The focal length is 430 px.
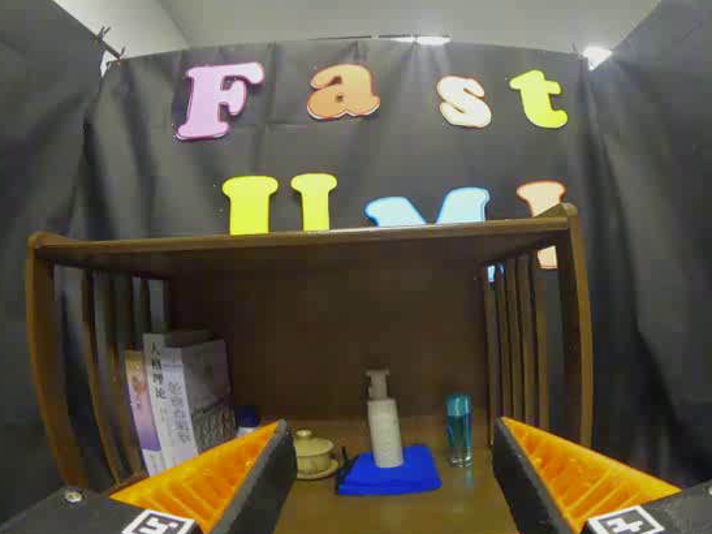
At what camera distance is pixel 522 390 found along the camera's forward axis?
47.1 cm

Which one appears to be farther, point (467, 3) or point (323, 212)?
point (467, 3)

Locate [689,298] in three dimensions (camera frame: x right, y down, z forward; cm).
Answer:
(87.1, 11.2, 87.2)

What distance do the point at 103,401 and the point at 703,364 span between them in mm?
1251

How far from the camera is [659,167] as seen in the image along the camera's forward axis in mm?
997

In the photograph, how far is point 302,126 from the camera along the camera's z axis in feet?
4.326

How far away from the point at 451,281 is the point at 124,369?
52.5 cm

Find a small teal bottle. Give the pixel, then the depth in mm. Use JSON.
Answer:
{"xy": [458, 427], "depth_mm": 569}

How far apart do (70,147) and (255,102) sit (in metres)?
0.650

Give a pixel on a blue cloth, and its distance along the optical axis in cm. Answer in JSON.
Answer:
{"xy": [400, 479], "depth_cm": 51.6}

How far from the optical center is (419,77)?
1403 mm

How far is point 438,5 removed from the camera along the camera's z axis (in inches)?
95.48

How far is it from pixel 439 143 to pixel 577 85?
0.713 meters

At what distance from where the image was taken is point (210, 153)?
1.257 m

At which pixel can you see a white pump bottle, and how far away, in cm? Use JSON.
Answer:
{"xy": [383, 423], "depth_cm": 58.3}

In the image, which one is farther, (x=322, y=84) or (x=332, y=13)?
(x=332, y=13)

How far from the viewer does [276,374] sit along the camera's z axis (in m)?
0.682

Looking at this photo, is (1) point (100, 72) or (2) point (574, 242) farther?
(1) point (100, 72)

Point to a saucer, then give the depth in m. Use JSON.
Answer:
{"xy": [318, 476], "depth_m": 0.549}

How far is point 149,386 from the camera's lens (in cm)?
51.7

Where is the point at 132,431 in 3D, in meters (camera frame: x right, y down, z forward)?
(-0.318, 0.267, 0.498)
